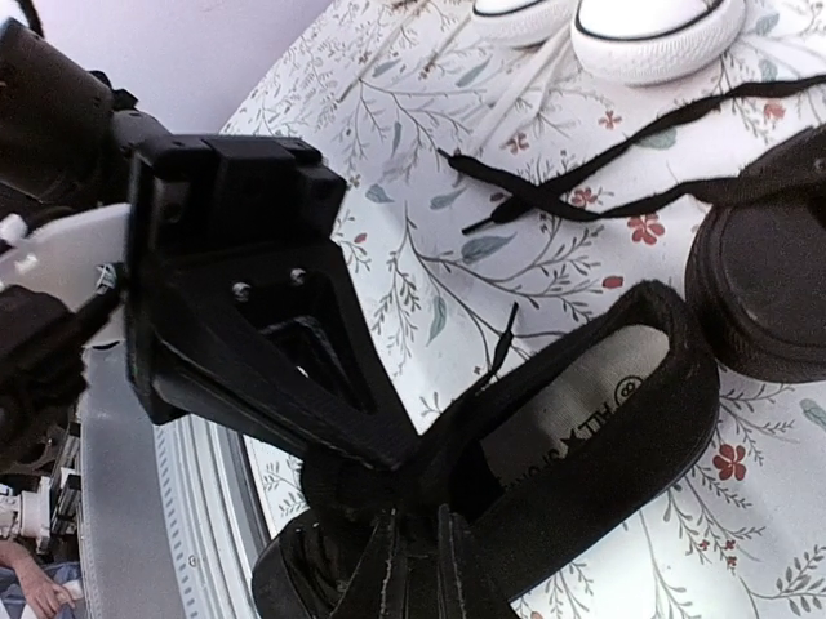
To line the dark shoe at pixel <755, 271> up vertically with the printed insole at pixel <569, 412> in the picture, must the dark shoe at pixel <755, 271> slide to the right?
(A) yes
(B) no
B
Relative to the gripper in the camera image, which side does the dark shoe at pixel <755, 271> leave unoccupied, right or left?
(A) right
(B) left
B
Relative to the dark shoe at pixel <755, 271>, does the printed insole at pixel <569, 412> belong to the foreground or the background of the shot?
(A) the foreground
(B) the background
B
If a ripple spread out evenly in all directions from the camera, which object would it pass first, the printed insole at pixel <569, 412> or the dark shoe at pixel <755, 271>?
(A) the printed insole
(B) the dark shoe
B
